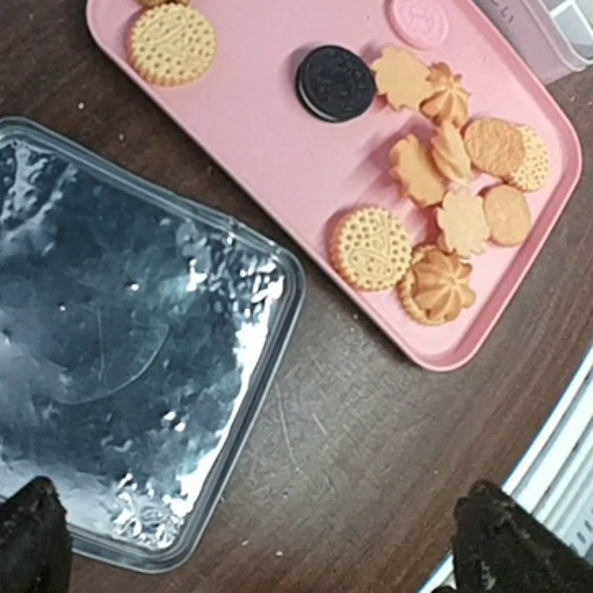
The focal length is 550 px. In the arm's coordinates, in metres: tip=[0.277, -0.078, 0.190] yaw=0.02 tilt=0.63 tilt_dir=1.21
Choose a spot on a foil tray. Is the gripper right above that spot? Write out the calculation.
Foil tray: at (79, 329)
Where the gripper would land: (167, 391)
Offset right in the picture ≈ -0.044 m
Offset up in the picture ≈ 0.030 m
Picture right, in the arm's axes = (cos(yaw), sin(yaw)) = (cos(0.02), sin(0.02)) = (1.000, 0.020)
Picture up, in the arm's axes = (-sin(yaw), cos(yaw)) = (-0.020, 1.000)
Move = offset right × picture right + offset up × picture up = -0.044 × (1.000, 0.020) + 0.030 × (-0.020, 1.000) = (-0.045, 0.029) m
Goal = tip + move = (0.277, -0.078) + (-0.045, 0.029) = (0.232, -0.049) m
Length of the move = √((-0.045)² + 0.029²) = 0.054 m
Lined up (within 0.02 m)? 0.054 ≥ 0.02, so no
